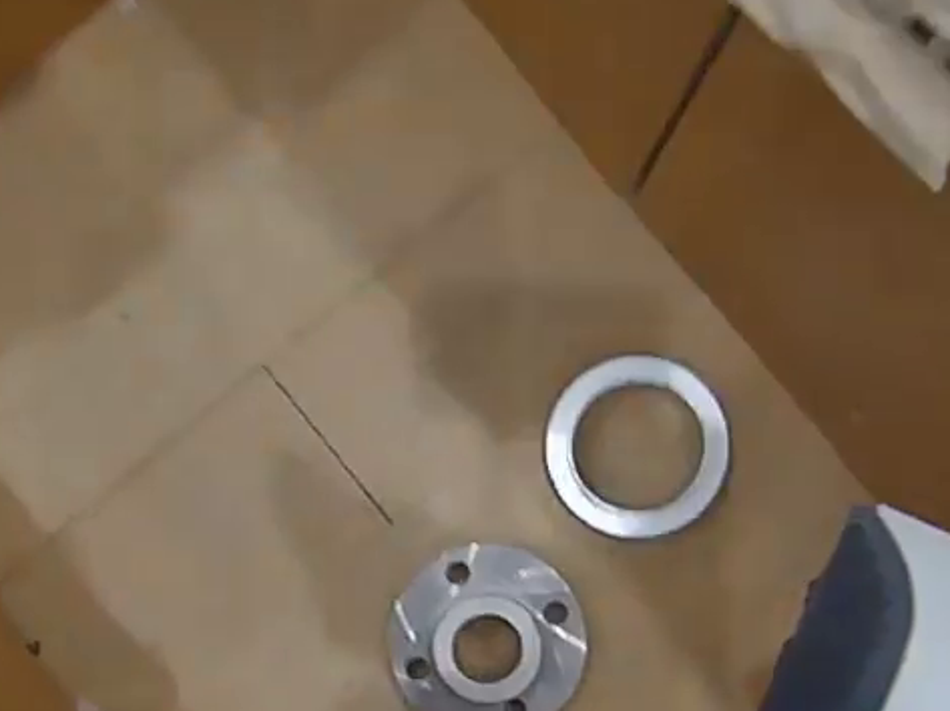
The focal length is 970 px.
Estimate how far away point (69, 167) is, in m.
0.296
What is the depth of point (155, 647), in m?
0.294
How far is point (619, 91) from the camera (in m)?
0.235
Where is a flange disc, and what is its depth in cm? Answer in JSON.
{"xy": [489, 639], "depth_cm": 28.2}
